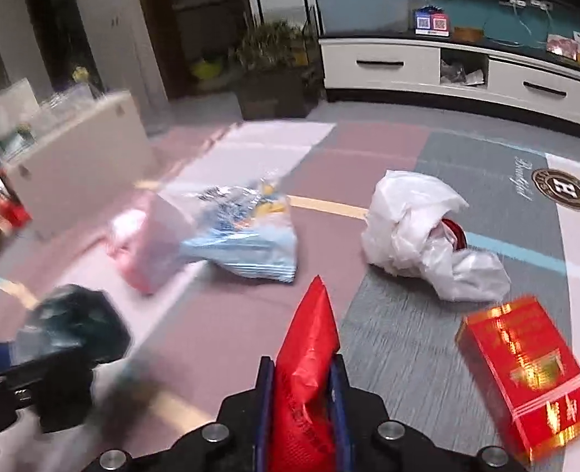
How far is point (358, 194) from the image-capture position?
0.999 feet

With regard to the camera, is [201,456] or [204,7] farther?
[204,7]

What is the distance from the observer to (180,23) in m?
2.477

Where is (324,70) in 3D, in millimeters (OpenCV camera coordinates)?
(166, -859, 1616)

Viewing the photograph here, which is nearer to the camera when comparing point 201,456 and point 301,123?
point 201,456

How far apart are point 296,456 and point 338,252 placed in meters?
0.180

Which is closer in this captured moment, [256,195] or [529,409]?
[529,409]

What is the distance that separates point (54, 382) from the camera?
110 mm

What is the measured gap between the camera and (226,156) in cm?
41.8

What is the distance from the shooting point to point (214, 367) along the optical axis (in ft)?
0.631

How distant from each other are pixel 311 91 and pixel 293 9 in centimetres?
63.1

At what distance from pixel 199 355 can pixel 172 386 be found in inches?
1.06

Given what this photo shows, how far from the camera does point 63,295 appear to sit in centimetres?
13.2

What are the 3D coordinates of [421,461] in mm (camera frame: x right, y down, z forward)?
(28, 48, 58)

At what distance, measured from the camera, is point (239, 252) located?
0.224 meters

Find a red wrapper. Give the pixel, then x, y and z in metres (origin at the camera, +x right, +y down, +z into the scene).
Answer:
(307,408), at (0.005, 0.049, 0.089)

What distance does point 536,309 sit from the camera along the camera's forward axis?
157 millimetres

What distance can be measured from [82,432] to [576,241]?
0.405 meters

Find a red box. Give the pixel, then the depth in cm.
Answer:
(532, 369), 13.1 cm
